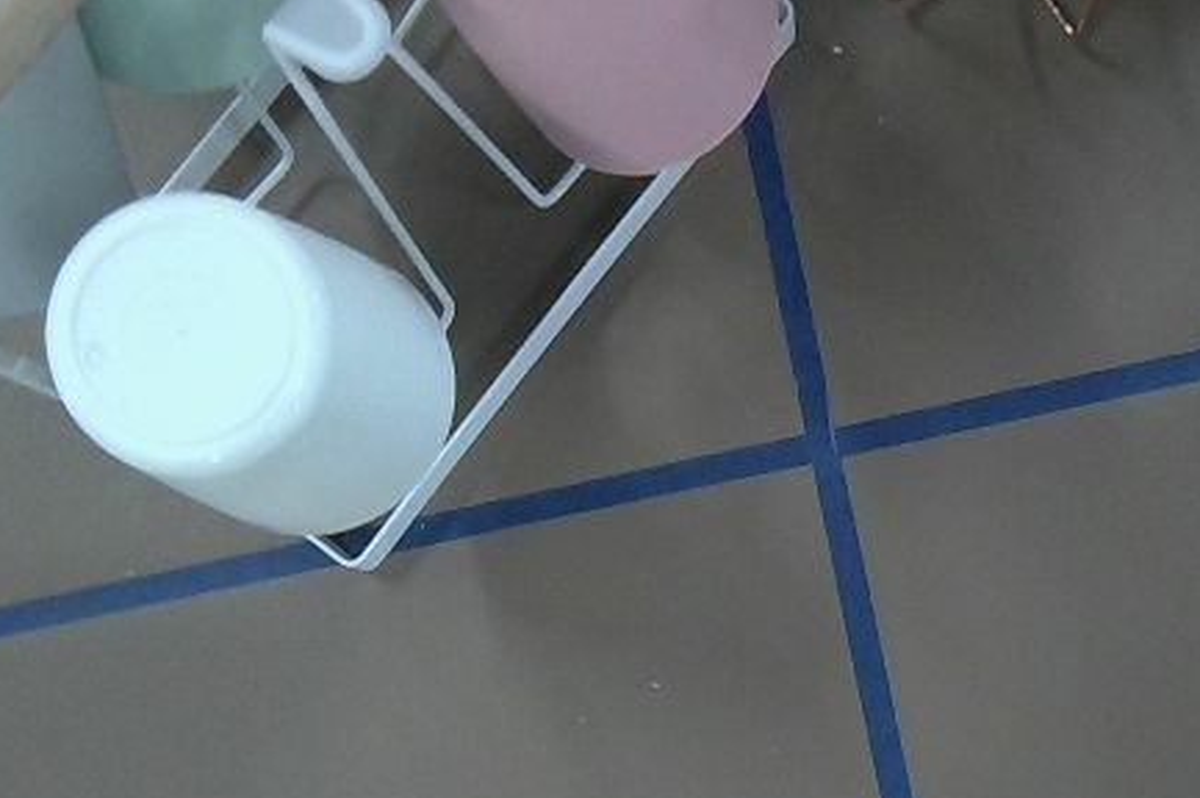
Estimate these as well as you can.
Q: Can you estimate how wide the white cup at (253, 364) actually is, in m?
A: around 0.061 metres
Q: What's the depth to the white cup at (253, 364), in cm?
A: around 25.4 centimetres
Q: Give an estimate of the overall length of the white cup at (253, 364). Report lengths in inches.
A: around 3.5 inches
